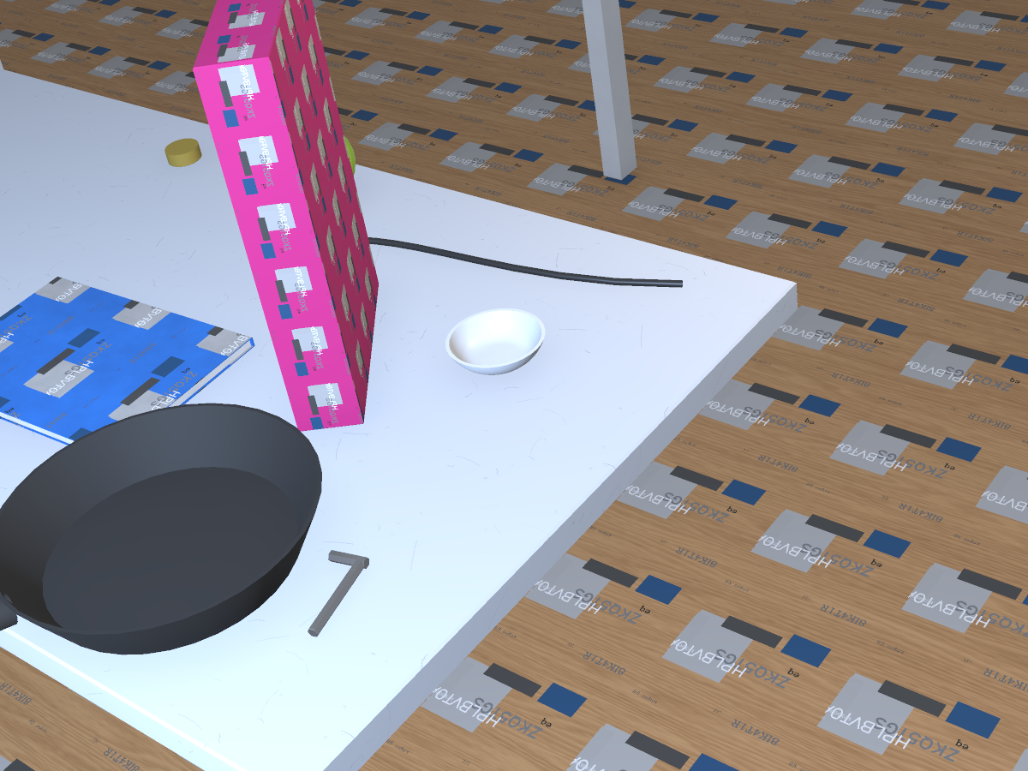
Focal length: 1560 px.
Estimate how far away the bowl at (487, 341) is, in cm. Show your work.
Actual size ≈ 7.8 cm
Opposite edges: (445, 341), (542, 341)
Size in the image = 542 − 445 = 97 px
Depth = focal length × actual size ÷ size in the image = 1560 × 7.8 ÷ 97 = 125.4 cm
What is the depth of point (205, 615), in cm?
101.5
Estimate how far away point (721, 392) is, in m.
2.291
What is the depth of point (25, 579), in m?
1.099
